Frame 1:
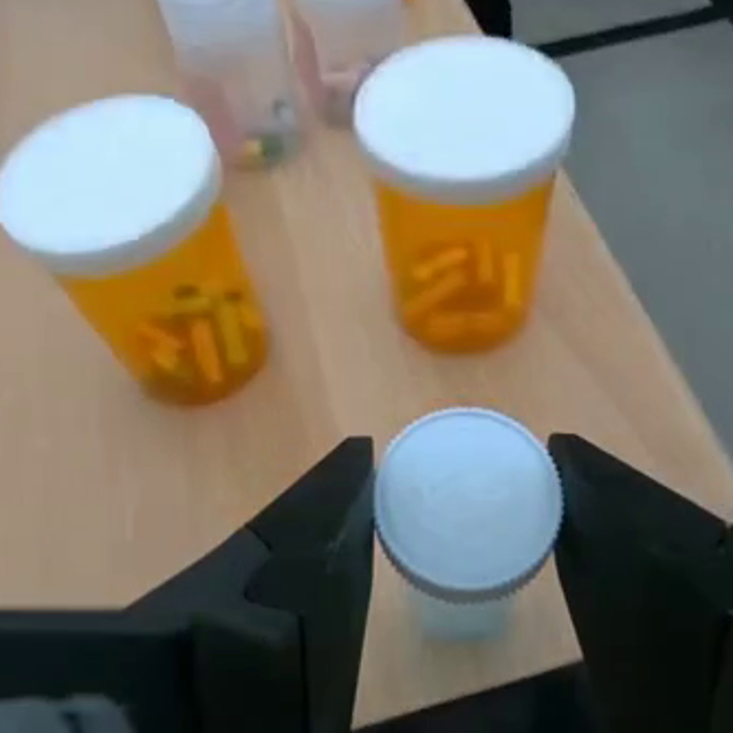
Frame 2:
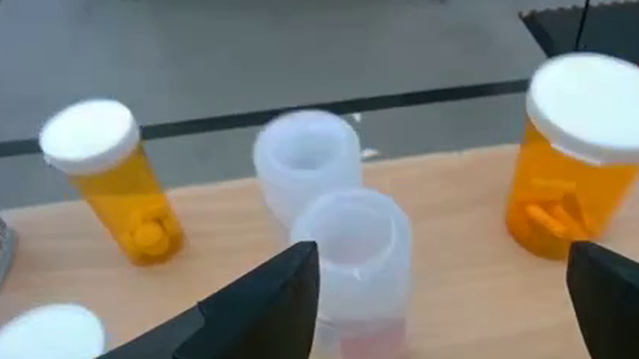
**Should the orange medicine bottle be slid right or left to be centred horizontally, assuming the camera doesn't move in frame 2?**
left

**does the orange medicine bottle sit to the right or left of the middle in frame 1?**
left

